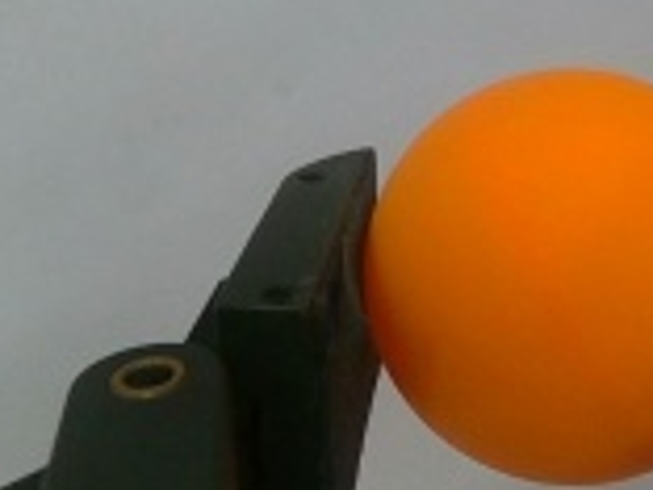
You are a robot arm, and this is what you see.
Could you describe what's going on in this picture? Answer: A dark gripper finger reaches up from the lower left, with its tip against or very near a smooth orange ball on the right. The ball is partly cut off by the edge of the photo. Behind them is a plain, pale grey surface.
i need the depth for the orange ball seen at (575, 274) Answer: About 8.0 centimetres.
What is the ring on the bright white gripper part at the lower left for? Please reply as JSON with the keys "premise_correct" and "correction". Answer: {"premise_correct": false, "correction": "The gripper part at the lower left is dark, nearly black, not bright white. It has a brassy ring around a hole, but the photo doesn't show what the ring is for."}
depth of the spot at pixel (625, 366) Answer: About 8.0 centimetres.
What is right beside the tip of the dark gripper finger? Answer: A round orange ball.
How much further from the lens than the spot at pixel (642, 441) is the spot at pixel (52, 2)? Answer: About 15.3 centimetres.
